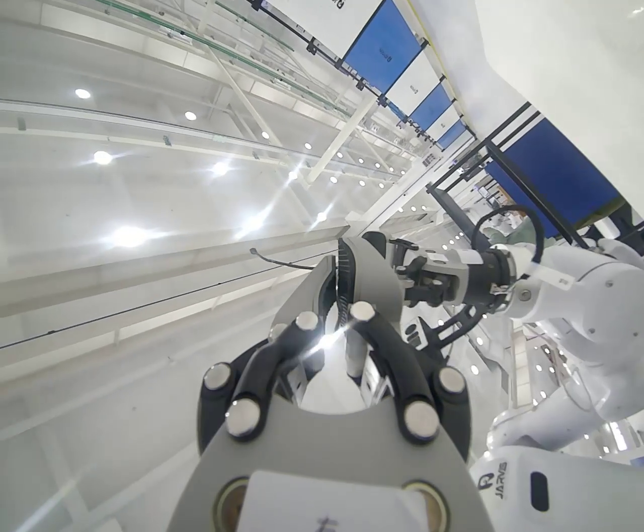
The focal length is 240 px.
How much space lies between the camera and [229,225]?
5342mm

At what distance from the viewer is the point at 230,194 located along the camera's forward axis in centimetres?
522.3

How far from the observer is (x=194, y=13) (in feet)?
13.913

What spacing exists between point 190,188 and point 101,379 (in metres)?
4.111

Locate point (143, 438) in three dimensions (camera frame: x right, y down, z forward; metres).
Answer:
(-3.549, 3.336, 4.108)

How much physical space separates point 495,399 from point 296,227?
6.377m

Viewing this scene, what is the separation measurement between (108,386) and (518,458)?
6352mm

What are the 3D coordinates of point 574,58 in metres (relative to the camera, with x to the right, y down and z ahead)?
(0.365, -0.306, 0.328)

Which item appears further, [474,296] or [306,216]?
[306,216]

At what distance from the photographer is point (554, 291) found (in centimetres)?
22.2

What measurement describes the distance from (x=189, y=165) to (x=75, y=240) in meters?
2.458

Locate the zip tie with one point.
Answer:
(280,262)

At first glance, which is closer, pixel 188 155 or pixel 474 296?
pixel 474 296

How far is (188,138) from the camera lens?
15.115 ft

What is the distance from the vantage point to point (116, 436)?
12.920 ft

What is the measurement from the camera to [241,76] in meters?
5.026

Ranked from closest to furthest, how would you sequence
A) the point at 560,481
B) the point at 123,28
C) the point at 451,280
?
the point at 451,280 < the point at 560,481 < the point at 123,28

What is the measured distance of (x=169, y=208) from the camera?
4642 mm
